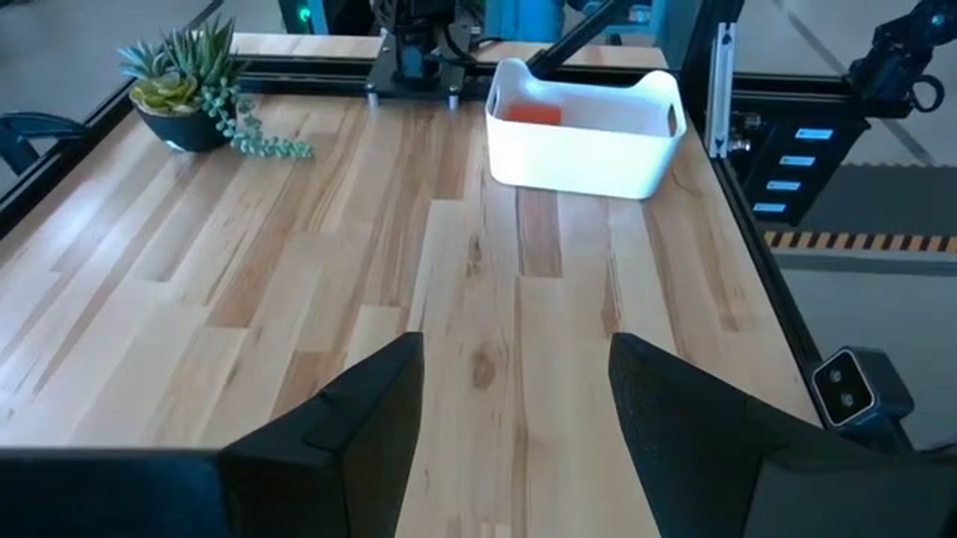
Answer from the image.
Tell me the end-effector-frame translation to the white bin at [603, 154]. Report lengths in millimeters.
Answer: 108 mm right, then 3 mm up, then 391 mm forward
